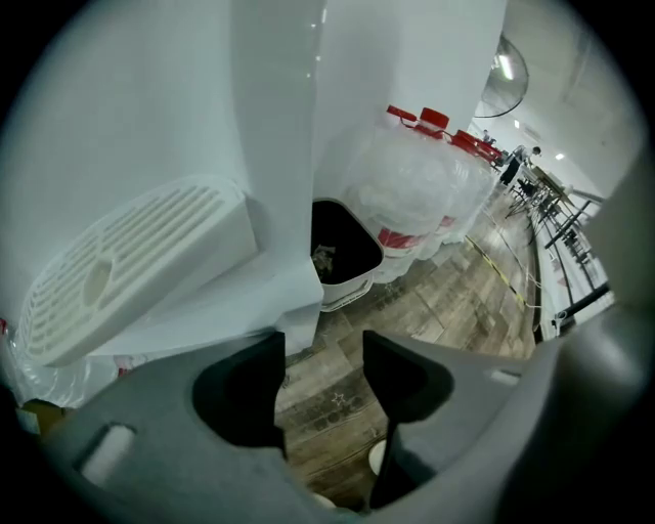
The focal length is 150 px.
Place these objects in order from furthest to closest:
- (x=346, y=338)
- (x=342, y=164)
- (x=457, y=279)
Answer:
(x=457, y=279) → (x=346, y=338) → (x=342, y=164)

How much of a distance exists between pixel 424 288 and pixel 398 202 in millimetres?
441

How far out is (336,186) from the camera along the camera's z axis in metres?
0.42

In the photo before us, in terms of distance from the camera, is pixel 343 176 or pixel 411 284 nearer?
pixel 343 176

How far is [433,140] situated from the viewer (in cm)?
22.9

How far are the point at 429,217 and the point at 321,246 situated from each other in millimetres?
267

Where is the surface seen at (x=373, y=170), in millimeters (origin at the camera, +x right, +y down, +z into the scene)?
(95, -191, 302)

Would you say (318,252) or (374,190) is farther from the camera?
(318,252)

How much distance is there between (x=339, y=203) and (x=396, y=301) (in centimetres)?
38.8

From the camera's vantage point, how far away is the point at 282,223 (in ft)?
0.23

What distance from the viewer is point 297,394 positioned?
12.82 inches

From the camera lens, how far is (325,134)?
0.29 m

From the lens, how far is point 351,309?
484 mm

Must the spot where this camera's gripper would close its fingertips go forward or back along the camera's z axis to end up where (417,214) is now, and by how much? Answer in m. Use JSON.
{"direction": "forward", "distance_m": 0.178}

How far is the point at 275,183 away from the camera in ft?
0.19

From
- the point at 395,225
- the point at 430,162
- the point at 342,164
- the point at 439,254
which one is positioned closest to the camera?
the point at 430,162

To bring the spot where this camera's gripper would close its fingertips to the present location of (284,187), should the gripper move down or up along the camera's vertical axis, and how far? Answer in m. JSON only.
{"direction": "up", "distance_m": 0.083}

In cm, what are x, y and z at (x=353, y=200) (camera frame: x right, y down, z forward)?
(6.4, -15.3, 38.6)

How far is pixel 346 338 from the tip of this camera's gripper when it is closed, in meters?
0.37

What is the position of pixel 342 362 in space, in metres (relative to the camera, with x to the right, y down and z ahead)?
(0.037, 0.297, 0.388)

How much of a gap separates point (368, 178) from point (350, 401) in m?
0.57

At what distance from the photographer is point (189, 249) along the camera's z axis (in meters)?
0.04

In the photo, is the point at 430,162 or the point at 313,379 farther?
the point at 313,379

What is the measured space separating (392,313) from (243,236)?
536 millimetres

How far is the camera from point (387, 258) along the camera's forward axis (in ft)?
1.44

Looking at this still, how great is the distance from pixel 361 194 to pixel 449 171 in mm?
201

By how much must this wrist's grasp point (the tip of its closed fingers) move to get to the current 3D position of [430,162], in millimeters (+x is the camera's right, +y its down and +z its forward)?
(183, -235, 122)
